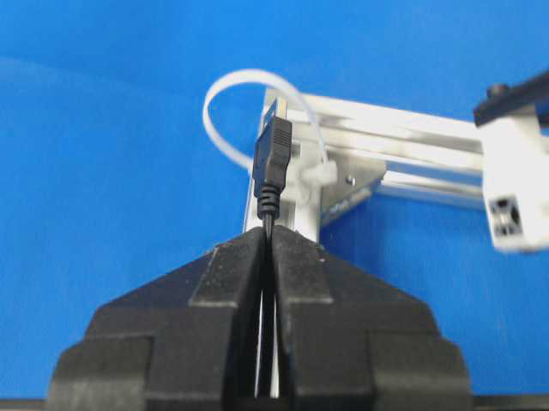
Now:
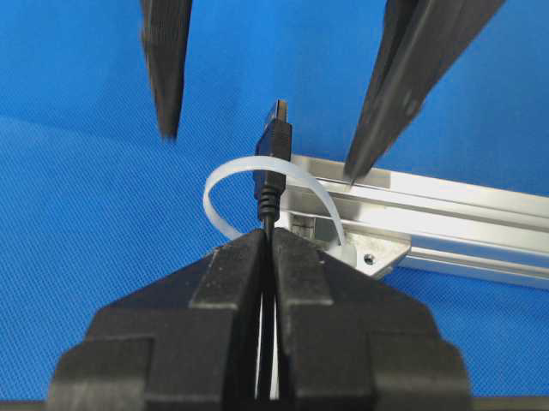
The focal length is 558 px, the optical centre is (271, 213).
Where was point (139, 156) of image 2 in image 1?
[142, 96]
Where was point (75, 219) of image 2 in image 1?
[85, 150]
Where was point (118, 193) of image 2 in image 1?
[124, 128]
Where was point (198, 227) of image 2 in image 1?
[196, 158]
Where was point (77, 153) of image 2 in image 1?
[86, 93]
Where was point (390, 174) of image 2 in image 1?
[370, 107]
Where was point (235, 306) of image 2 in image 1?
on the gripper
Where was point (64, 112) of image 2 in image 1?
[73, 57]
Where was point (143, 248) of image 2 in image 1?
[147, 175]
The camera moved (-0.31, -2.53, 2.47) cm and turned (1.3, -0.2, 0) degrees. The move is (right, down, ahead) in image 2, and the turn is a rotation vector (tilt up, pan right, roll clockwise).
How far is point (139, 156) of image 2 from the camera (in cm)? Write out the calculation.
Match in image 1: (142, 96)
Lens distortion: small
With the camera's turn undone = (142, 96) rotated by (-1.3, 0.2, 0) degrees = (145, 109)
Shift in y = 109 - 156 = -47 px
Pixels from centre = 109 - 213 = -104 px
Depth = (focal length × move down - pixels from centre × move ahead) / shift = (558 × (-2.53) - (-104) × 2.47) / (-47) = (-1411.74 - (-256.88)) / (-47) = -1154.86 / (-47) = 24.6 cm
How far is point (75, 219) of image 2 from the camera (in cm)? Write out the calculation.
Match in image 1: (85, 150)
Lens distortion: small
With the camera's turn undone = (85, 150) rotated by (-1.3, 0.2, 0) degrees = (88, 163)
Shift in y = 163 - 219 = -56 px
Pixels from centre = 163 - 213 = -50 px
Depth = (focal length × move down - pixels from centre × move ahead) / shift = (558 × (-2.53) - (-50) × 2.47) / (-56) = (-1411.74 - (-123.5)) / (-56) = -1288.24 / (-56) = 23.0 cm
